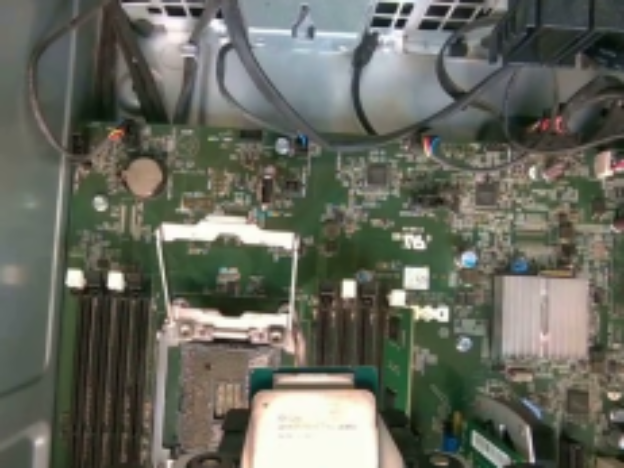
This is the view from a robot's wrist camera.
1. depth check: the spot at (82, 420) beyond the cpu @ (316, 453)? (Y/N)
Y
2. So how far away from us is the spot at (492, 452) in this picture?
18.8cm
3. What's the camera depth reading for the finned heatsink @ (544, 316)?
23.3cm
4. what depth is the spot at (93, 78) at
25.2cm
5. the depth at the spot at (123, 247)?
23.5cm
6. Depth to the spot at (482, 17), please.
24.4cm
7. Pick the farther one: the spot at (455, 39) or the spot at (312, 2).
The spot at (455, 39)
